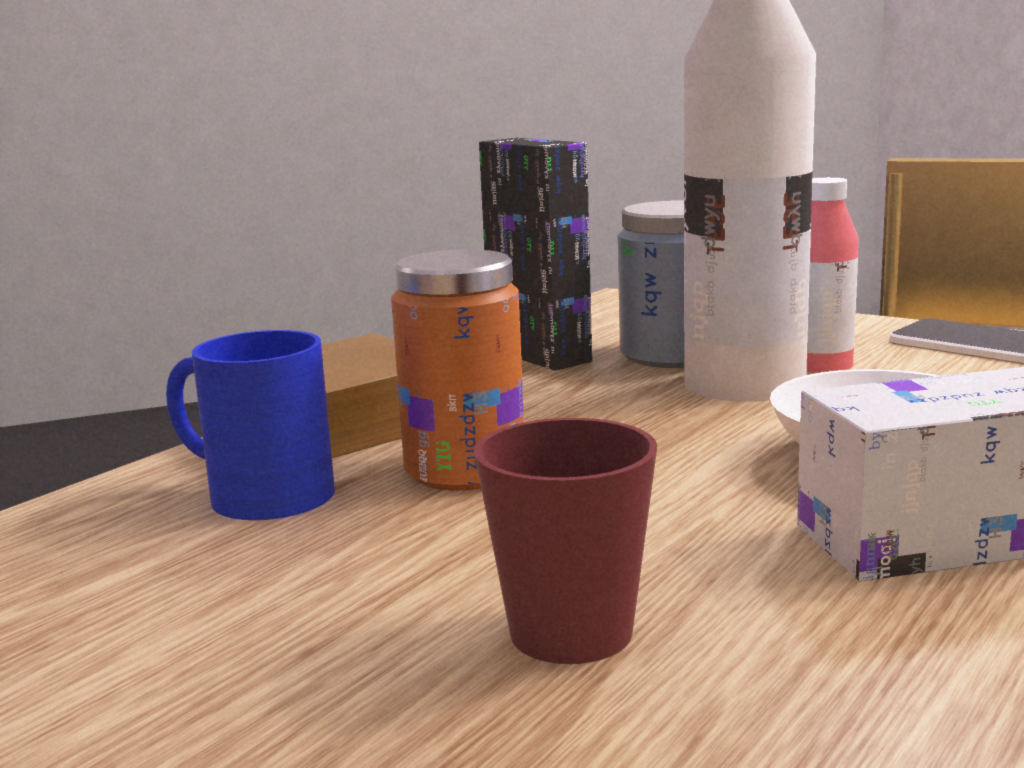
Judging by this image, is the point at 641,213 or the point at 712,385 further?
the point at 641,213

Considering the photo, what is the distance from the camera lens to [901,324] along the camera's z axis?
1.002 metres

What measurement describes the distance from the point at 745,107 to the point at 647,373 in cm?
22.4

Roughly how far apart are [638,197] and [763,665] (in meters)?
3.846

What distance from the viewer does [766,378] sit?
81.0 centimetres

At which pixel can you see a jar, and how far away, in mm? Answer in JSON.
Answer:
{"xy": [455, 360], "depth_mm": 649}

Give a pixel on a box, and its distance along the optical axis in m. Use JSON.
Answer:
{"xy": [542, 241], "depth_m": 0.888}

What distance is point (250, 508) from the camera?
0.646m

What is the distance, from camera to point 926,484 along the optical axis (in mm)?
537

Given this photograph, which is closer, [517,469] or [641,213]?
[517,469]

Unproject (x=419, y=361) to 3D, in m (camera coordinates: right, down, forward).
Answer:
(-0.052, -0.013, 0.655)

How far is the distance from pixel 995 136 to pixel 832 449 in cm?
371.0

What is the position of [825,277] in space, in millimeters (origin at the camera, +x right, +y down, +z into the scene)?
(230, -78, 853)

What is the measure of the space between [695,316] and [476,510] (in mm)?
258

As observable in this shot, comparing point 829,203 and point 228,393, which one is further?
point 829,203

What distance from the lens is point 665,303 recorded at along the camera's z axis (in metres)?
0.884

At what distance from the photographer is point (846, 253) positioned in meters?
0.850

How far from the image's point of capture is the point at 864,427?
20.81 inches

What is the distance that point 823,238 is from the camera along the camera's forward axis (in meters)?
0.847
